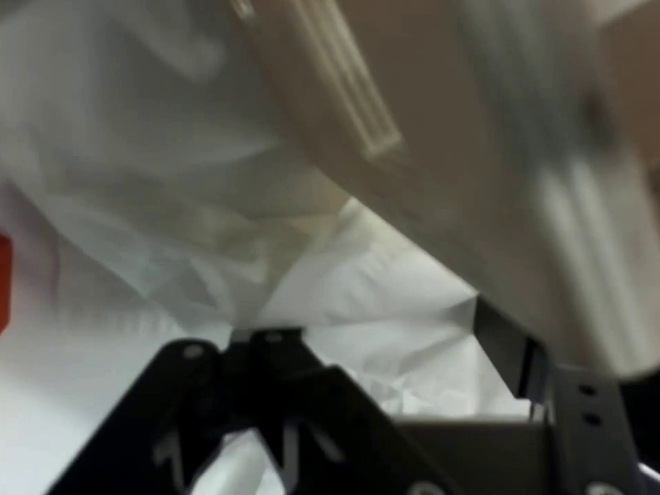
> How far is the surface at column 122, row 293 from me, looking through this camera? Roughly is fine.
Maybe 17 cm.
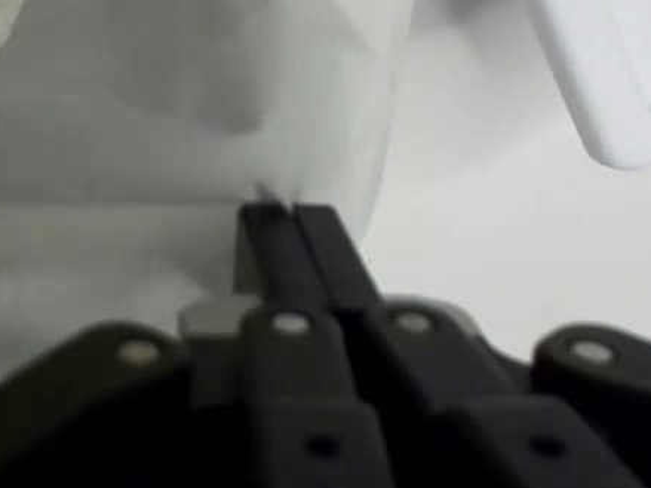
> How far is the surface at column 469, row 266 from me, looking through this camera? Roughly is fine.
Maybe 64 cm.
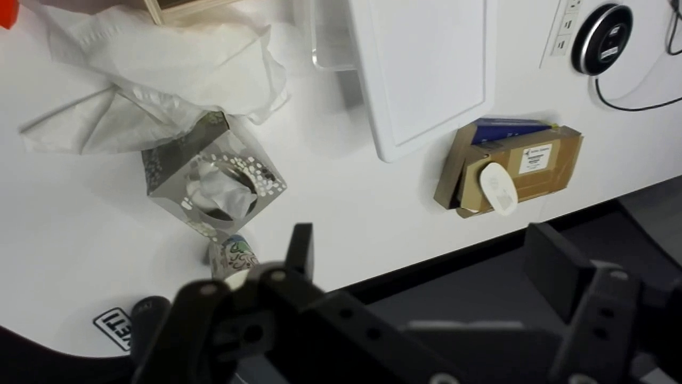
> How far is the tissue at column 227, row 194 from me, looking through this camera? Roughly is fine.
Maybe 43 cm.
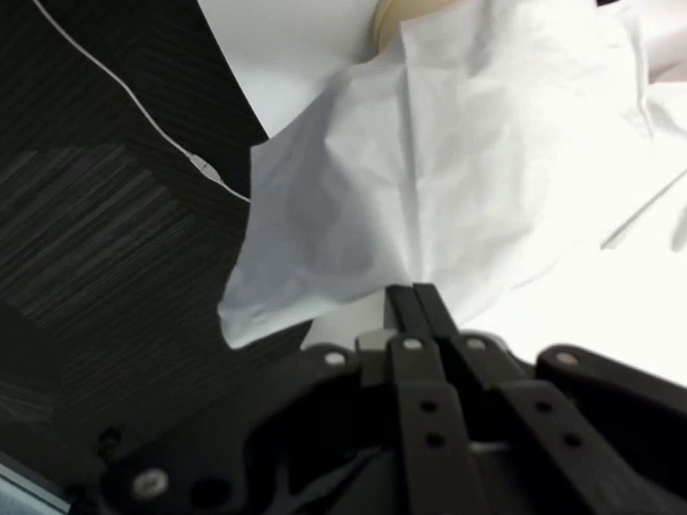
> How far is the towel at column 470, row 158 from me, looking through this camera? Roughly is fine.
Maybe 17 cm.
